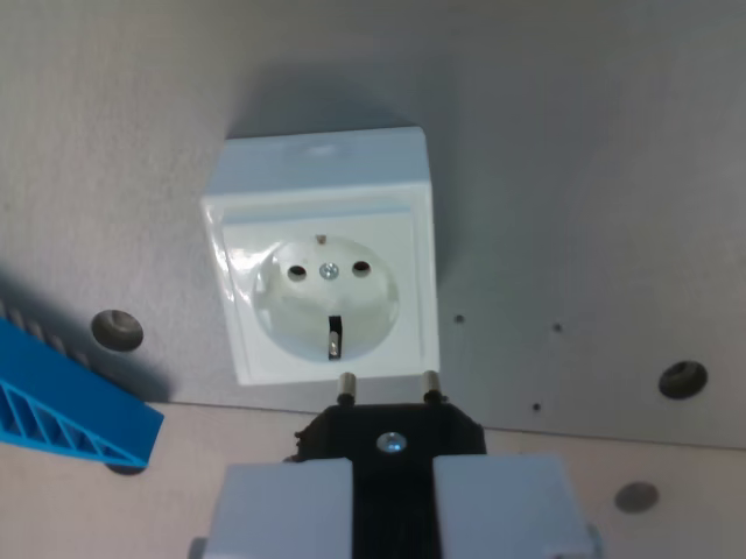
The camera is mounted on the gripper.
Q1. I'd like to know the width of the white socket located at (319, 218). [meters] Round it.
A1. 0.06 meters

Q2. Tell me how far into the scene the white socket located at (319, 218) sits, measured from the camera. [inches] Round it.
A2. 7 inches

